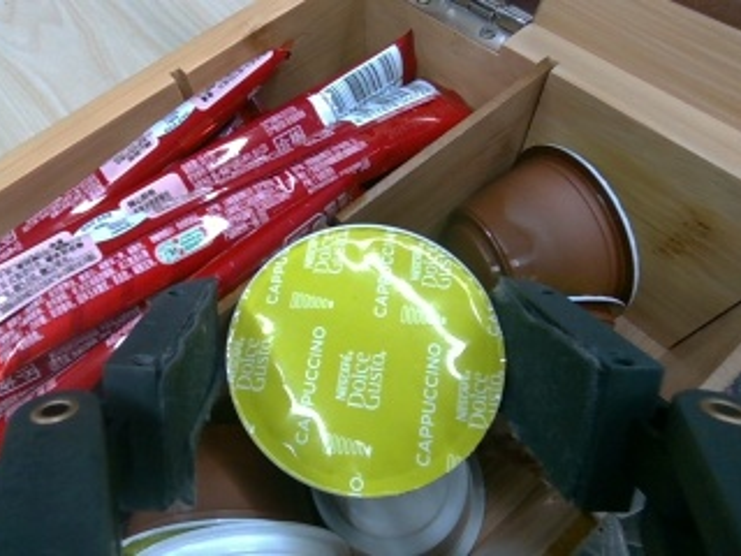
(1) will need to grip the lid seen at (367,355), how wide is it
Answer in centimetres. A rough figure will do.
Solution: ~5 centimetres
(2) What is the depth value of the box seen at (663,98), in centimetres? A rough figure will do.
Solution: ~12 centimetres
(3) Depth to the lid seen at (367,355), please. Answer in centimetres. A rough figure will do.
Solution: ~8 centimetres
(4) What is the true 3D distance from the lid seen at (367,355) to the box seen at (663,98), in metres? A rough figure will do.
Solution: ~0.10 metres
